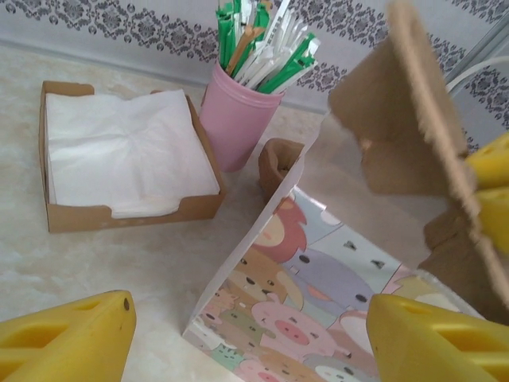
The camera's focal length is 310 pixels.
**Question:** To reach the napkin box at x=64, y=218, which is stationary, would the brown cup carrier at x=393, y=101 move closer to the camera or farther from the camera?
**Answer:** farther

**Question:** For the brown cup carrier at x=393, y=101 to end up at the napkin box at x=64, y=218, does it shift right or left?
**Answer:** left

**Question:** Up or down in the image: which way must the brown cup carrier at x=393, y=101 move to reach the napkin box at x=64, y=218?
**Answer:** down

